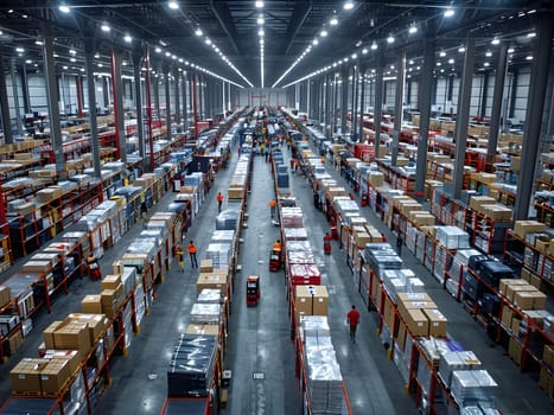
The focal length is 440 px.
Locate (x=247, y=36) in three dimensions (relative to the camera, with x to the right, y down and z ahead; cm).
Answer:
(-219, -1255, 3197)

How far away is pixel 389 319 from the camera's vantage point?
449 inches

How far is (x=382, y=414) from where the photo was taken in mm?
9302

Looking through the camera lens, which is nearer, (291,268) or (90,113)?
(291,268)

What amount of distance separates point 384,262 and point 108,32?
22.5 meters

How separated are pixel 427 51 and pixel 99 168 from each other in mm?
18343

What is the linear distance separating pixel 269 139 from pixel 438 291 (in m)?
36.3

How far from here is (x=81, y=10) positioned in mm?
20046

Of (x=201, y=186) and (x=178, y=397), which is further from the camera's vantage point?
(x=201, y=186)

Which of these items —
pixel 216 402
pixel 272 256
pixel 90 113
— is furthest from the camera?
pixel 90 113

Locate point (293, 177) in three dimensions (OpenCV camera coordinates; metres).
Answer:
(1.32, -2.44, 35.37)

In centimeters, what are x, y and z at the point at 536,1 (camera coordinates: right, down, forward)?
(811, -644, 1403)

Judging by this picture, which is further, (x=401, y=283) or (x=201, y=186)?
(x=201, y=186)

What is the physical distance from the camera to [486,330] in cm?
1235

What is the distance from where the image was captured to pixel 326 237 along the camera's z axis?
1815cm

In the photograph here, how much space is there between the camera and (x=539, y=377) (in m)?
10.5

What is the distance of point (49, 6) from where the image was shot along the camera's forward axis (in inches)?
618

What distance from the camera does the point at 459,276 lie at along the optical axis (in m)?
14.1

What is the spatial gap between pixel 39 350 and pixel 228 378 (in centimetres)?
409

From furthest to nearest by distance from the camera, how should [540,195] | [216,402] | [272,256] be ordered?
[540,195], [272,256], [216,402]

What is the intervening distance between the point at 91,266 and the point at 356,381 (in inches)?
397

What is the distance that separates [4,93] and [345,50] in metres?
26.7

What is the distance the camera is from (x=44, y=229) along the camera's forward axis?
18798 mm
